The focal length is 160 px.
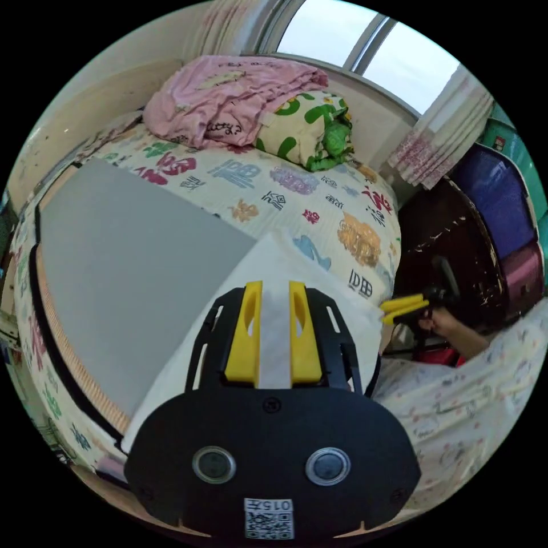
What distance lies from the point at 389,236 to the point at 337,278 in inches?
15.20

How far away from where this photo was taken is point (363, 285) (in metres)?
0.389

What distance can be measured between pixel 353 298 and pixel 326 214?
0.868 ft

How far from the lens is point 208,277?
28.2cm

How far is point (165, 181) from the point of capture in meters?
0.349

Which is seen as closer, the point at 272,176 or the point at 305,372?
the point at 305,372

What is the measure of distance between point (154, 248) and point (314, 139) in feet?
2.112

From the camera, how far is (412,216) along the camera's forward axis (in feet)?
2.313

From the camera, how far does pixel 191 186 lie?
36.3cm

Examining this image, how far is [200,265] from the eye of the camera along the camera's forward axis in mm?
286

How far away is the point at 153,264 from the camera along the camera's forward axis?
258 millimetres

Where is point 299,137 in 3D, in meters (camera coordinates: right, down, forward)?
(0.089, -0.528, 0.453)

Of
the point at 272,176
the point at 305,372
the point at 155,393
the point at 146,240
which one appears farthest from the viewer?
the point at 272,176

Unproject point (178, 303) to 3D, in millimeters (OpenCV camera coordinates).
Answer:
(-170, 42, 249)

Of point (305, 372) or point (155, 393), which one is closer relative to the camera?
point (305, 372)

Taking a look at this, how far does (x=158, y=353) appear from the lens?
208 mm

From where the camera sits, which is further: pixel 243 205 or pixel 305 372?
pixel 243 205

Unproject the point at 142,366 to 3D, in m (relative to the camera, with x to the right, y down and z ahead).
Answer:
(-0.226, 0.147, 0.190)

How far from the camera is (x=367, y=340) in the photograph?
0.316 meters

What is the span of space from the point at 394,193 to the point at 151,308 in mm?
1313

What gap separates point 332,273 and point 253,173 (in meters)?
0.392

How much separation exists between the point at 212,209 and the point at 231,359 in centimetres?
36.9

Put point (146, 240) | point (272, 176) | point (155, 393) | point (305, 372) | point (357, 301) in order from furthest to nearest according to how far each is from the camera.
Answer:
point (272, 176)
point (357, 301)
point (146, 240)
point (155, 393)
point (305, 372)
